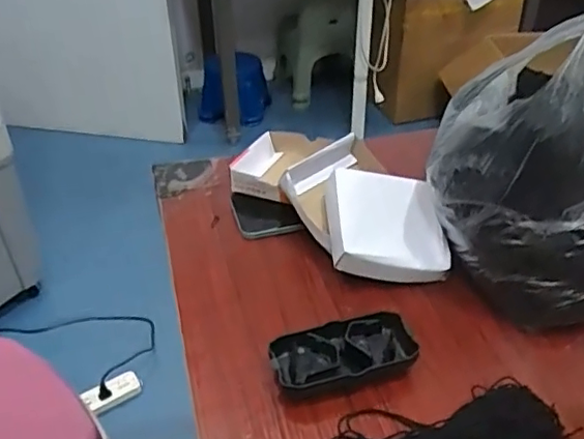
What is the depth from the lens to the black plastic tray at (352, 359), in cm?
46.4
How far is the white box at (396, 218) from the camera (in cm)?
55.6
